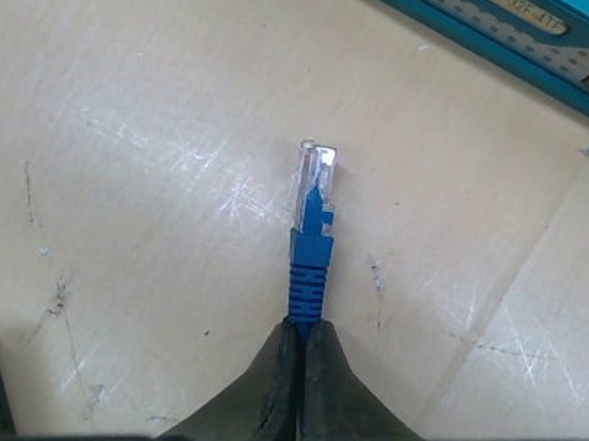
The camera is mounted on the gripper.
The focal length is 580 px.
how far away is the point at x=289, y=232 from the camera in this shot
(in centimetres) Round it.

15cm

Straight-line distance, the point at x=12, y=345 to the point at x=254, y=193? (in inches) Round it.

3in

